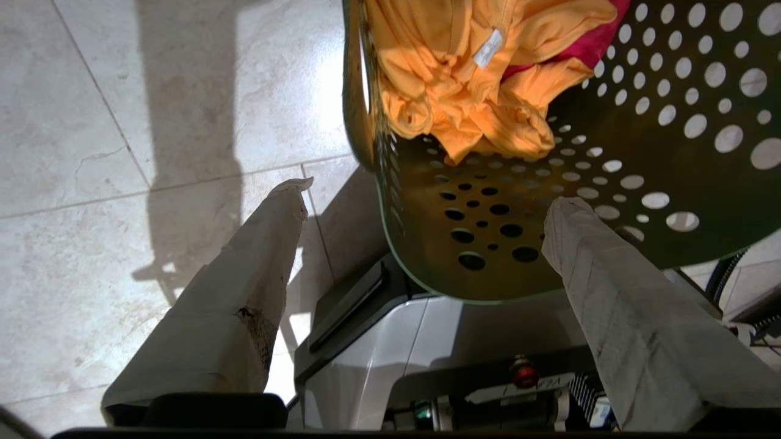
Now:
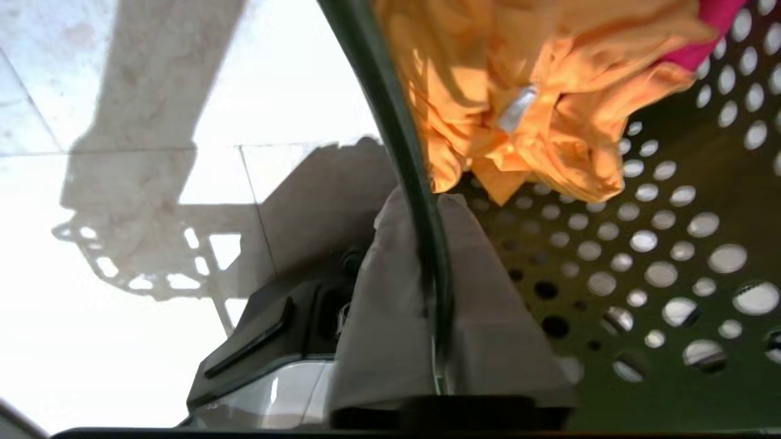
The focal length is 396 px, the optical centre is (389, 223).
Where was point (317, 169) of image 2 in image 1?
[369, 176]
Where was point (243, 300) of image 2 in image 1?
[305, 314]
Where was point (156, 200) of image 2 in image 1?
[228, 224]
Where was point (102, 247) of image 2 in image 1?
[179, 277]
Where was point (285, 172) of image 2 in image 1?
[340, 182]
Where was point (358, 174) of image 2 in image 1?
hidden
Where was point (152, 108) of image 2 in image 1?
[229, 140]
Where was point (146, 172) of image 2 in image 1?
[221, 198]
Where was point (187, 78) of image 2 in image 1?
[257, 110]
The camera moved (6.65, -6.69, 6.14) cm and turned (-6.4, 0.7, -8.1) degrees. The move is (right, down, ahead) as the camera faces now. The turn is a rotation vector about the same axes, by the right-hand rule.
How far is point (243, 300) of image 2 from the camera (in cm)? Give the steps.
In image 1: (305, 314)
Lens distortion: small
Corrected for the turn = (305, 314) rotated by (6.4, -0.7, 8.1) degrees = (293, 256)
Parallax in x = 293 - 243 = 50 px
Pixels from centre = 293 - 389 = -96 px
Depth = (focal length * move right - pixels from centre * move ahead) / parallax = (396 * 6.65 - (-96) * 6.14) / 50 = (2633.4 - (-589.44)) / 50 = 3222.84 / 50 = 64.5 cm
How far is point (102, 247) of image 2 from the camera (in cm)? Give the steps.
In image 1: (179, 277)
Lens distortion: small
Corrected for the turn = (179, 277) rotated by (6.4, -0.7, 8.1) degrees = (171, 202)
Parallax in x = 171 - 102 = 69 px
Pixels from centre = 171 - 389 = -218 px
Depth = (focal length * move right - pixels from centre * move ahead) / parallax = (396 * 6.65 - (-218) * 6.14) / 69 = (2633.4 - (-1338.52)) / 69 = 3971.92 / 69 = 57.6 cm
